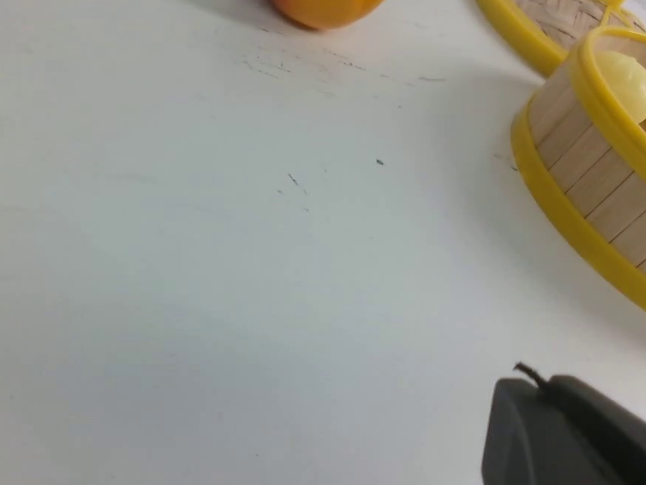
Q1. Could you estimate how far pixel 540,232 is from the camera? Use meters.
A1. Roughly 0.374m

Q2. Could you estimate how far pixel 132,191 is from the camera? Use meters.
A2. Roughly 0.257m

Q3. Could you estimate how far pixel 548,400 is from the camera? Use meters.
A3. Roughly 0.107m

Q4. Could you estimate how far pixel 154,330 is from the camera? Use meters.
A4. Roughly 0.220m

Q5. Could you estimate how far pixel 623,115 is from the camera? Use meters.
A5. Roughly 0.361m

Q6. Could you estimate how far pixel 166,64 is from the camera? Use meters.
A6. Roughly 0.323m

